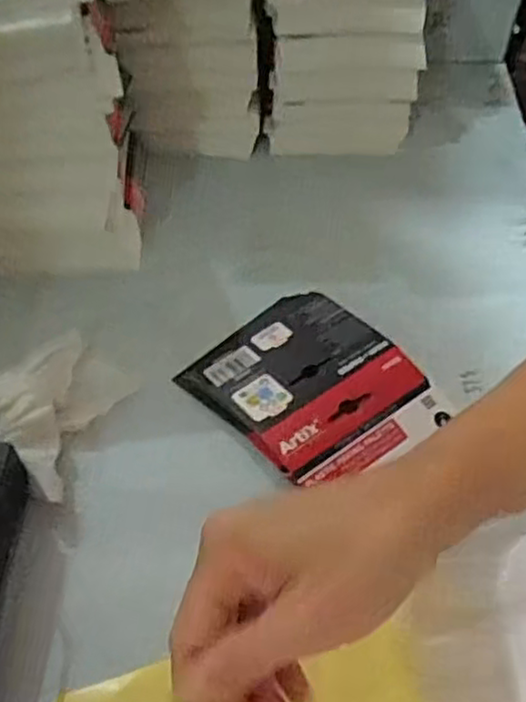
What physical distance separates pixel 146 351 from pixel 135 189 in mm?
140

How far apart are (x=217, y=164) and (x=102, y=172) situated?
140mm

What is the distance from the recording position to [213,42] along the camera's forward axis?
0.509 meters

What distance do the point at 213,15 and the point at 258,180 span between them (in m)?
0.120

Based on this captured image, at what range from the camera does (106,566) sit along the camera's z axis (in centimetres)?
35.2

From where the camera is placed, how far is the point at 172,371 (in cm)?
43.4

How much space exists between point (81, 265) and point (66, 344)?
68mm

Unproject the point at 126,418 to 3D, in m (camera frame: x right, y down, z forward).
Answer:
(-0.080, 0.040, 0.408)

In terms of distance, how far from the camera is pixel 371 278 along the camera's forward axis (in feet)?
1.616

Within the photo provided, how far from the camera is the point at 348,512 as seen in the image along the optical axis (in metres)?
0.242

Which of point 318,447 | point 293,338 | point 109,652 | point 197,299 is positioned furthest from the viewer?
point 197,299

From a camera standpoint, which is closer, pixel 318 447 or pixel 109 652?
pixel 109 652

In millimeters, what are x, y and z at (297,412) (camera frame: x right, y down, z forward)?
(18, 34, 384)

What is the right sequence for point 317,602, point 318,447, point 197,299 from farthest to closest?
point 197,299 > point 318,447 > point 317,602

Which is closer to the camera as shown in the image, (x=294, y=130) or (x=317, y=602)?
(x=317, y=602)

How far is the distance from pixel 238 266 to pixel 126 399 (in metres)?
0.129

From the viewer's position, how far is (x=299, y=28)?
503 mm

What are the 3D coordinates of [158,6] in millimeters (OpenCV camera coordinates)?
(-71, -229, 485)

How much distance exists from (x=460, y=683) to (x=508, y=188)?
398 millimetres

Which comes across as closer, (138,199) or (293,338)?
(293,338)

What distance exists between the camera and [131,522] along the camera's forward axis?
368 mm

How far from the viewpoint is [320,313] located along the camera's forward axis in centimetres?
43.7

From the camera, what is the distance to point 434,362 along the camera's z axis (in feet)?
1.430
